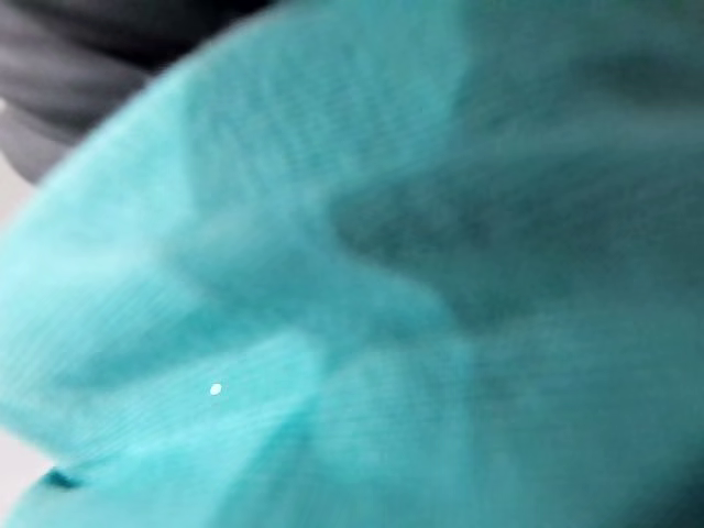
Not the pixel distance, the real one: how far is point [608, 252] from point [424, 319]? My estimate is 3.1 cm.
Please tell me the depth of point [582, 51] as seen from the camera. I'd say 5.5 cm.
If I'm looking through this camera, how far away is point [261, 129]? Roughly 5.1 cm.
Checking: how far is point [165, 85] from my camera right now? About 5.0 cm from the camera.
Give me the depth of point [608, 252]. I'd estimate 5.3 cm.
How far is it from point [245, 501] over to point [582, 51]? Approximately 8.9 cm.
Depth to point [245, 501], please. The depth is 4.9 cm.
